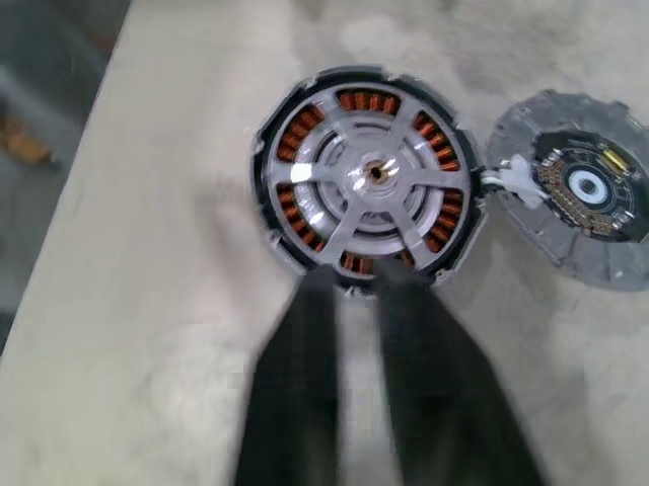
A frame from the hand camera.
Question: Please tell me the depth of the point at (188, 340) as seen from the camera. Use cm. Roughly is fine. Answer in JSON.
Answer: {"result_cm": 17}

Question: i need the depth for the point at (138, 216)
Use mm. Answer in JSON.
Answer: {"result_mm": 175}

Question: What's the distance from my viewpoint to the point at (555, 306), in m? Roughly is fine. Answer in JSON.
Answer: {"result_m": 0.19}

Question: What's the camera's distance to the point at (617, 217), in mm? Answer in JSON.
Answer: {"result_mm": 162}

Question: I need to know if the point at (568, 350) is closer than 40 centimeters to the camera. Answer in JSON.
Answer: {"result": true}

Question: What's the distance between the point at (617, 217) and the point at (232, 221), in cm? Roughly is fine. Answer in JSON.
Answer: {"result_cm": 16}

